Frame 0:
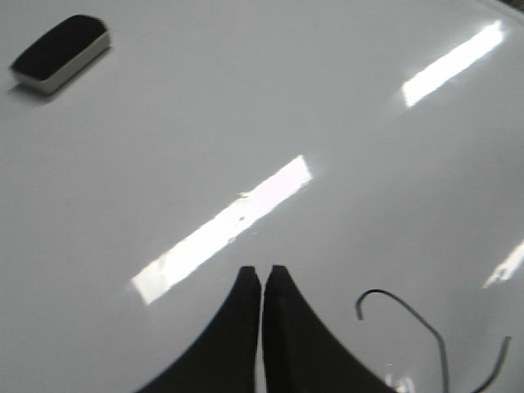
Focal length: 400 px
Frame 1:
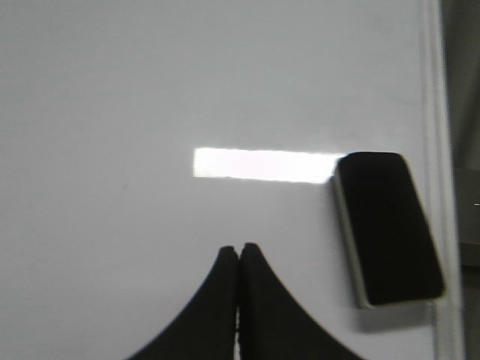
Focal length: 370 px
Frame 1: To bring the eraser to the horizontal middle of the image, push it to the left.
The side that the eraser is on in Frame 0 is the left.
